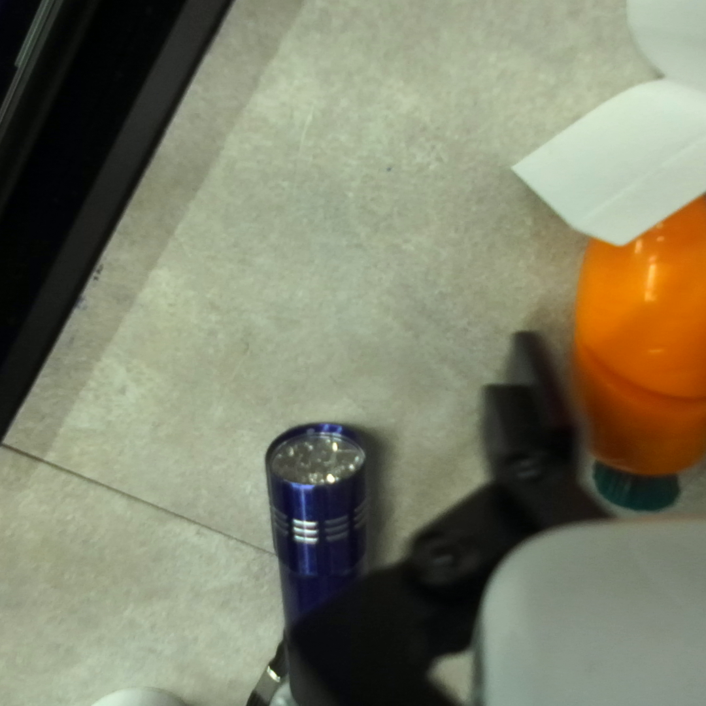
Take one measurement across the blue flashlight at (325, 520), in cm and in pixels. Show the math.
Physical size ≈ 2.4 cm
Edge pixels: (272, 526), (370, 516)
Size in pixels = sqrt((370 - 272)^2 + (526 - 516)^2) = 99 px
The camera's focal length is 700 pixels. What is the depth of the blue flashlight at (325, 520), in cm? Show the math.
Depth = focal length * physical size / size in pixels = 700 * 2.4 / 99 = 17.0 cm
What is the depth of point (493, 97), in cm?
14.6
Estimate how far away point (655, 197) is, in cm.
11.9
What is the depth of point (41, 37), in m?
0.12
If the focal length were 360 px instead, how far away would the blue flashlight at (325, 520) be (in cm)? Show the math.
Depth = focal length * physical size / size in pixels = 360 * 2.4 / 99 = 8.7 cm
